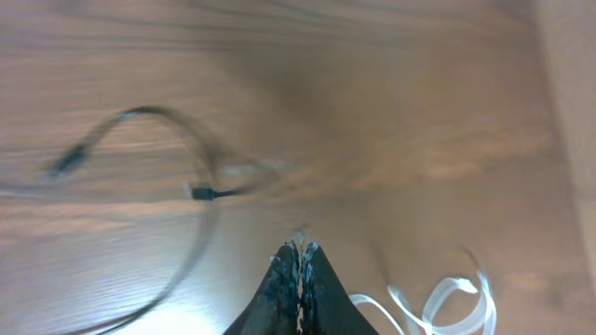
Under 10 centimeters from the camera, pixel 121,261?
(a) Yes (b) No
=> (b) No
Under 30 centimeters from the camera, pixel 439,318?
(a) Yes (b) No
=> (b) No
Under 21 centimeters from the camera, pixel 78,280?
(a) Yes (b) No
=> (b) No
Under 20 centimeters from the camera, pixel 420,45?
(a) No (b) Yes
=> (a) No
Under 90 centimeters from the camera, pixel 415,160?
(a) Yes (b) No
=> (a) Yes
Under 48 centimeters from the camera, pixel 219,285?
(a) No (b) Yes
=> (b) Yes
